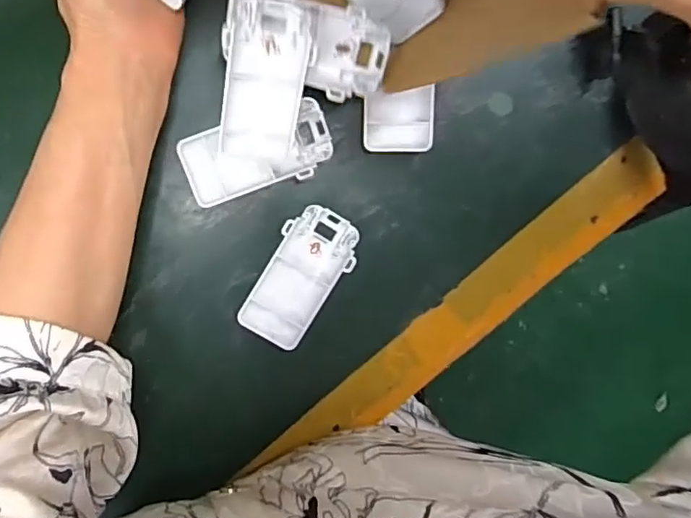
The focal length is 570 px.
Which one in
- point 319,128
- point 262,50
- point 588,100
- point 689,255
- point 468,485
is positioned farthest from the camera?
point 689,255

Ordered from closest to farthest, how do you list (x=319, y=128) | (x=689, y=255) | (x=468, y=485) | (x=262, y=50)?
(x=468, y=485), (x=262, y=50), (x=319, y=128), (x=689, y=255)

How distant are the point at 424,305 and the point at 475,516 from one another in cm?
17.1

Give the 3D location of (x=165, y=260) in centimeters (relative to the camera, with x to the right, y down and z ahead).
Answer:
(-12.2, 0.1, 37.7)

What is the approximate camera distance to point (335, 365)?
1.366ft

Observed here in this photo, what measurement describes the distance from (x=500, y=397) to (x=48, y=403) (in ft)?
3.70

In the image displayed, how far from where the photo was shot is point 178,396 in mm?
394

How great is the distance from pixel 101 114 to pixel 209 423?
0.23 metres

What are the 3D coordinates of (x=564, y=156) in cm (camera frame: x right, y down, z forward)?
(15.3, -7.2, 41.6)

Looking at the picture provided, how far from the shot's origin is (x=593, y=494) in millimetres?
257

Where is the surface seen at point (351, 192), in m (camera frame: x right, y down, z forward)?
(0.003, -0.046, 0.396)

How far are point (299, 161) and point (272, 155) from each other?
2.0cm

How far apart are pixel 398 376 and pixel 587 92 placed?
9.41 inches

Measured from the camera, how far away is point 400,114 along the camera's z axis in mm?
383

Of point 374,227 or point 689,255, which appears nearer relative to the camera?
point 374,227

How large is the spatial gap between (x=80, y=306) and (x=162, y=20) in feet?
0.53

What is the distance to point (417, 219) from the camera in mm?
402

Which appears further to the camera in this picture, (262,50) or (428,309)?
(428,309)

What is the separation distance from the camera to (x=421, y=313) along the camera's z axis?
410 millimetres

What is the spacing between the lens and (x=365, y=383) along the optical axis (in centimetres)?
41.7

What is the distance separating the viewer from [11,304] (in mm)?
277

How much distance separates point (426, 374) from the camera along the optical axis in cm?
41.9
